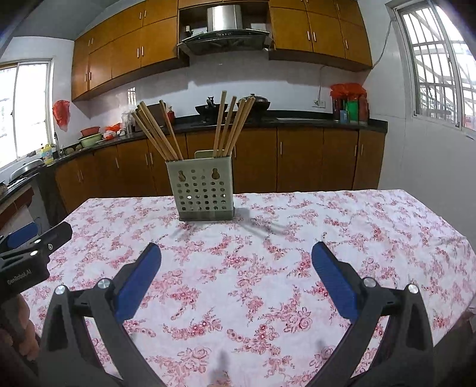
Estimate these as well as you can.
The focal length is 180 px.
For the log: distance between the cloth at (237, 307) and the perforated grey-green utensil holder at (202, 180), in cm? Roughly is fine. 24 cm
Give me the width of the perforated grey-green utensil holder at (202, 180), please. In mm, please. 127 mm
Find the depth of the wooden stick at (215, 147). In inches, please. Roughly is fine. 12 in
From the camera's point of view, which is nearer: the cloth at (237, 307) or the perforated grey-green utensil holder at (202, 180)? the cloth
